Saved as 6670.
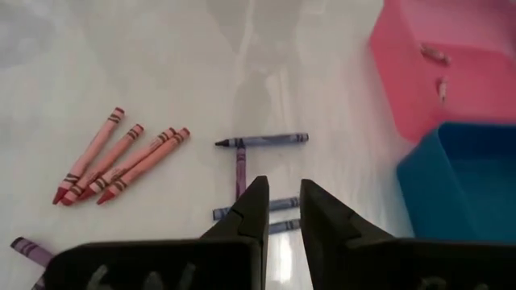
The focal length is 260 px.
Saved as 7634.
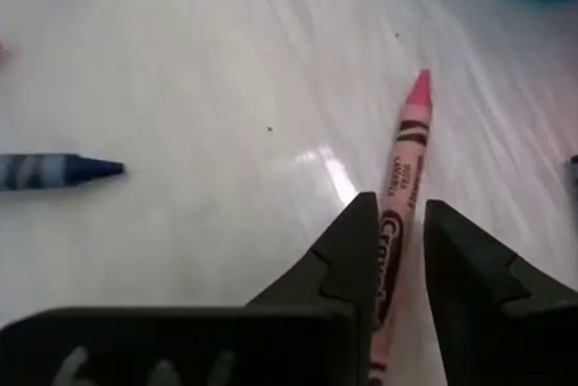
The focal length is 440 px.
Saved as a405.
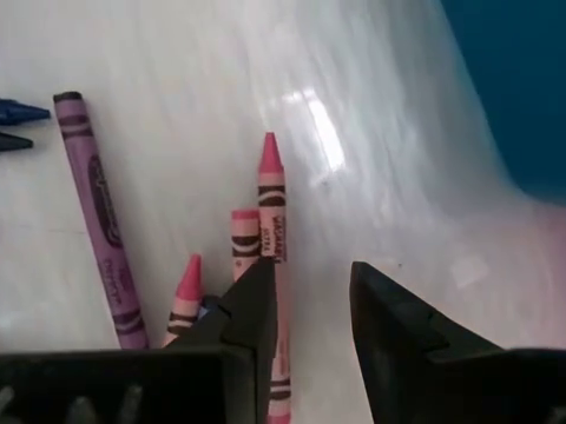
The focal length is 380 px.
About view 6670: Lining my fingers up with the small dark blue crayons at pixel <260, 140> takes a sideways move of 1 centimeter to the left.
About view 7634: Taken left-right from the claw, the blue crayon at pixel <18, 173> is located 8 centimeters to the left.
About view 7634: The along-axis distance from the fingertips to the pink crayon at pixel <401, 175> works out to 1 centimeter.
